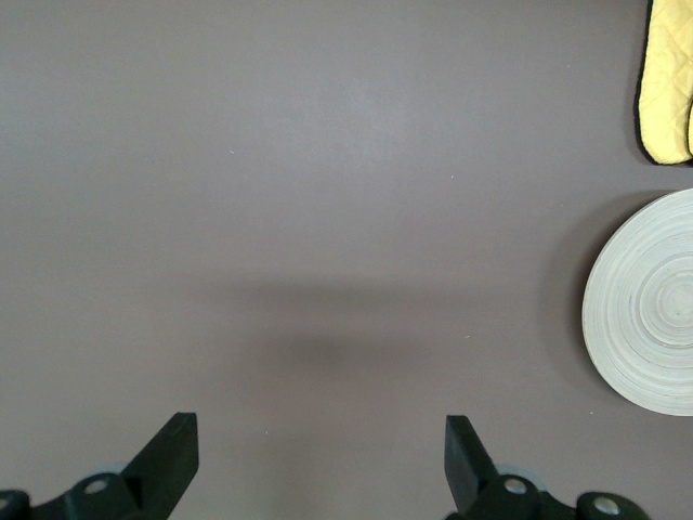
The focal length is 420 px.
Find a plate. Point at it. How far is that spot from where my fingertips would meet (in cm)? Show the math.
Where the fingertips would meet: pixel (323, 423), depth ≈ 16.4 cm
Plate: pixel (639, 293), depth ≈ 53.0 cm
Ahead = object depth - fingertip depth = 53.0 - 16.4 = 36.6 cm
Right of the fingertips ≈ 37.9 cm
Down from the fingertips ≈ -2.6 cm
Straight-line distance = √(ahead² + right² + down²) = √(36.6² + 37.9² + (-2.6)²) = 52.8 cm
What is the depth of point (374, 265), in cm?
54.6
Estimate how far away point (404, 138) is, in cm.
52.2
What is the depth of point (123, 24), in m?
0.51
